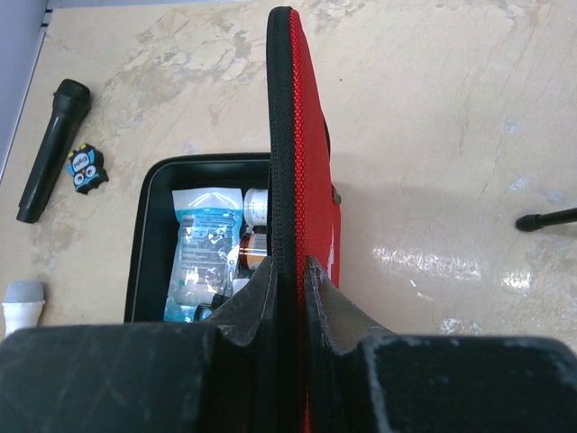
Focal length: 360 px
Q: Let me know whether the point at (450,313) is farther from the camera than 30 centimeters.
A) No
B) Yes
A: B)
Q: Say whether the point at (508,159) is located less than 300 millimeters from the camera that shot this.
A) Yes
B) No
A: B)
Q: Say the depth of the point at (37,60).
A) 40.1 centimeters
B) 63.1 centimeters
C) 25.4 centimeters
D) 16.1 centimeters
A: B)
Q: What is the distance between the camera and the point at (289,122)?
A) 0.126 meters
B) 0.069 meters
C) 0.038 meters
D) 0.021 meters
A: A)
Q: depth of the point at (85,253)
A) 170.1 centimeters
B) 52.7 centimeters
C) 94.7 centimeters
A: B)
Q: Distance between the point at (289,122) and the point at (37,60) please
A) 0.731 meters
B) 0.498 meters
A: A)
